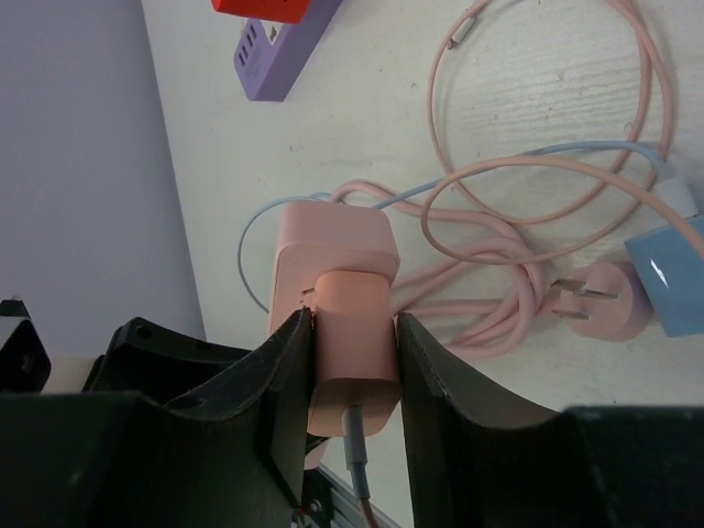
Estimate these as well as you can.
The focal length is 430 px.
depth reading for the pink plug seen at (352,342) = 13.3 cm
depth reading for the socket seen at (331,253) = 14.6 cm
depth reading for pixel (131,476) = 3.9 cm
